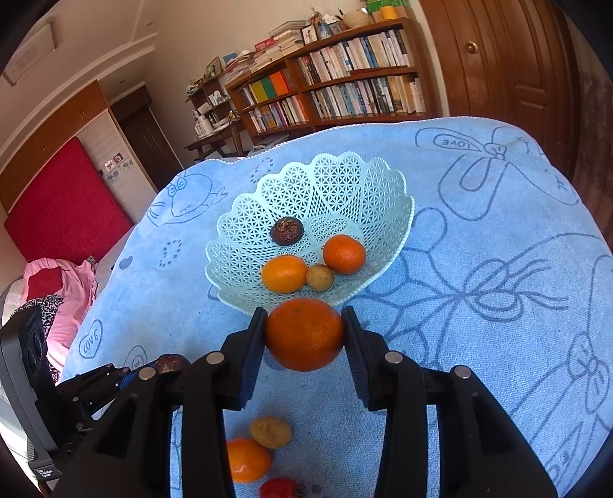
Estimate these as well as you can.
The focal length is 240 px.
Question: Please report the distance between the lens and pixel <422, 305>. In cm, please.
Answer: 17.2 cm

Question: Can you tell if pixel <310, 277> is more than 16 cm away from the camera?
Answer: yes

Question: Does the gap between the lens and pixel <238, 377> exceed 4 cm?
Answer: yes

